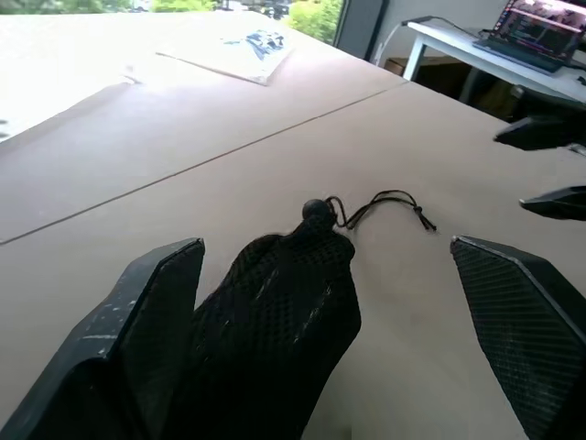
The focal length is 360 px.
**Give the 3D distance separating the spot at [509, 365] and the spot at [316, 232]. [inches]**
3 in

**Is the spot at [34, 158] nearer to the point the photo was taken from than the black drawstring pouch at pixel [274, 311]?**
no

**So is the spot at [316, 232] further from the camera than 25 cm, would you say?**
no

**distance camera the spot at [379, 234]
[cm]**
29 cm

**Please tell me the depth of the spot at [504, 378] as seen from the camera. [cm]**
8 cm

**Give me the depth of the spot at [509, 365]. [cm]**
8 cm

